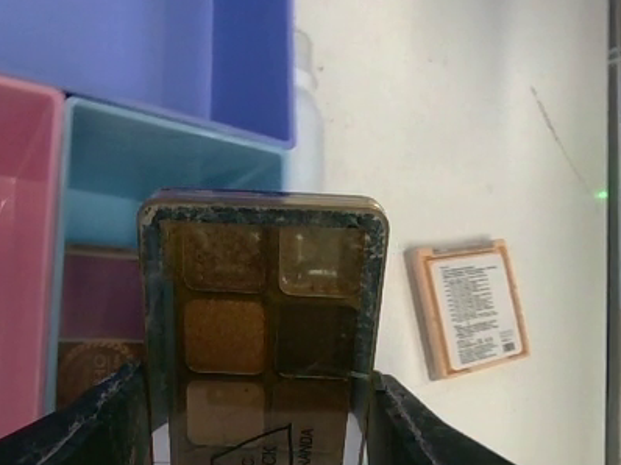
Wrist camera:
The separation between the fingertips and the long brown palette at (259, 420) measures 13 millimeters.
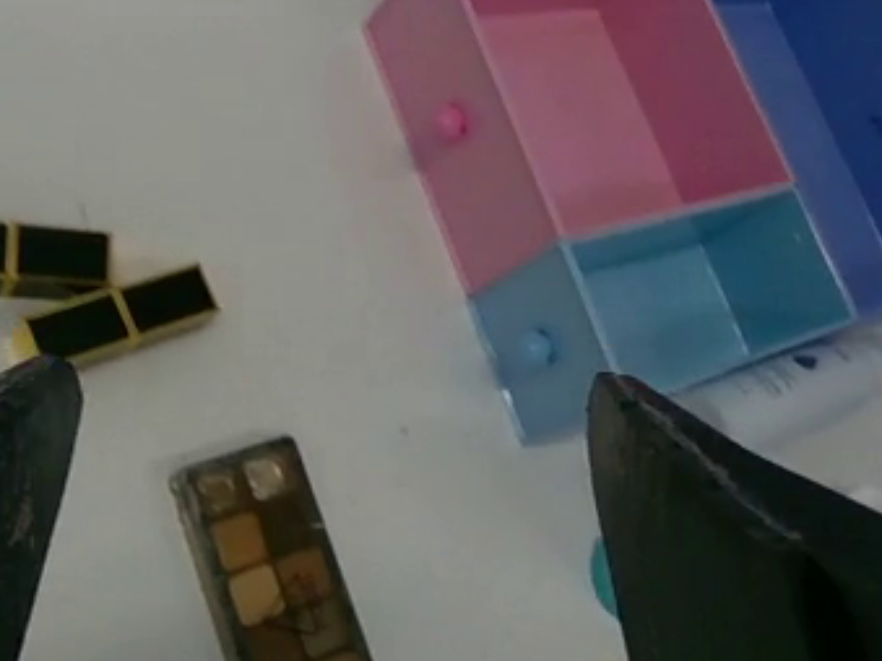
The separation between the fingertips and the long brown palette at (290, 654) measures 265 millimeters.
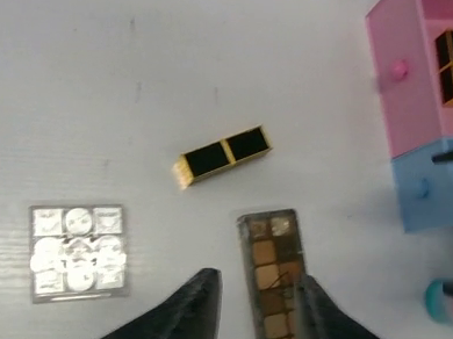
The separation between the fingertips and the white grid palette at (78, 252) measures 232 millimeters.
